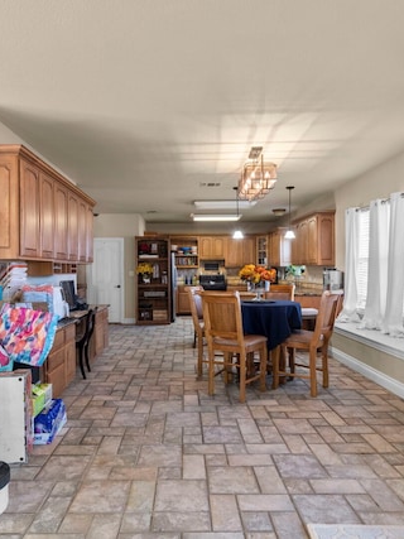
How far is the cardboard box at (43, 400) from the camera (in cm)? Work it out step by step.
Edges: (34, 384), (35, 416)
Actual size ≈ 24.0 cm
Size in the image = sqrt((35 - 34)^2 + (416 - 384)^2) = 32 px
Focal length ≈ 370 px
Depth = focal length * actual size / size in the image = 370 * 24.0 / 32 = 277.5 cm
